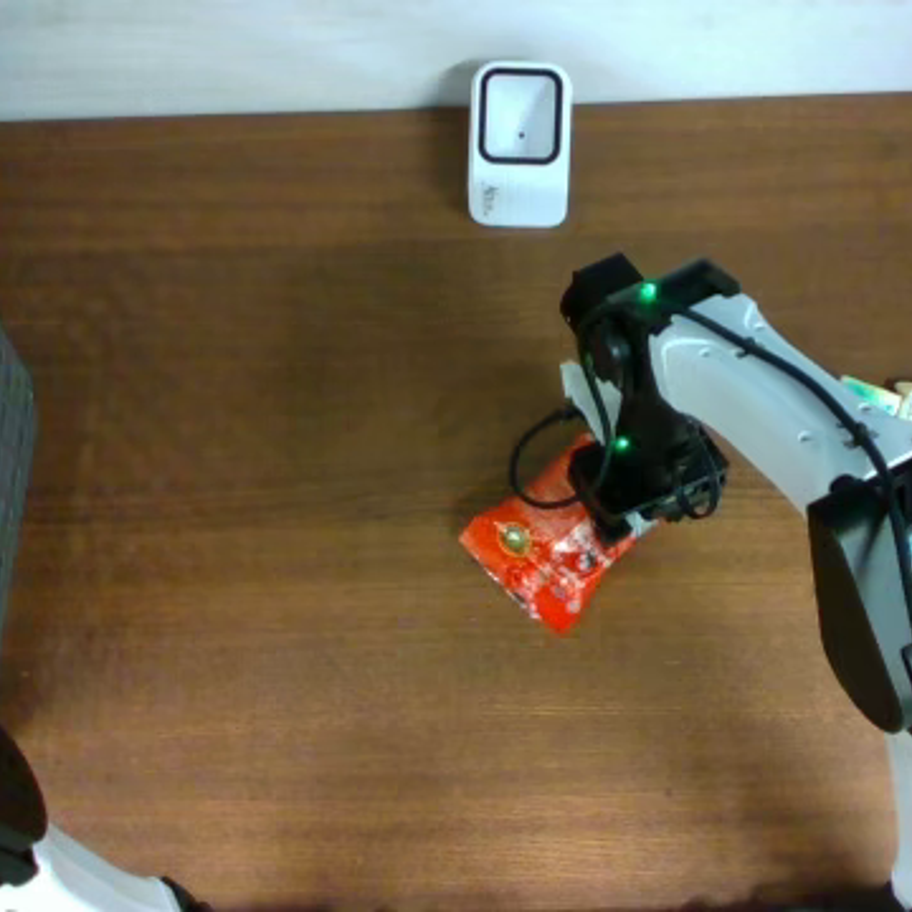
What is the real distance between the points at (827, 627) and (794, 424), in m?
0.100
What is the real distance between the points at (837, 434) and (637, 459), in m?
0.250
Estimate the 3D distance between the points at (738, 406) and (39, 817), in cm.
38.7
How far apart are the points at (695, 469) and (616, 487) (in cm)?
6.0
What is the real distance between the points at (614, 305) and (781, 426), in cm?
15.6
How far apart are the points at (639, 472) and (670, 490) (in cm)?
3.1
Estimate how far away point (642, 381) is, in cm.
70.5
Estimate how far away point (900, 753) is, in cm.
59.8
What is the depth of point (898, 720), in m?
0.534
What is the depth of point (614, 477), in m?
0.828
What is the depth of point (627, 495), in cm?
81.9
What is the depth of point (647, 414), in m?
0.750
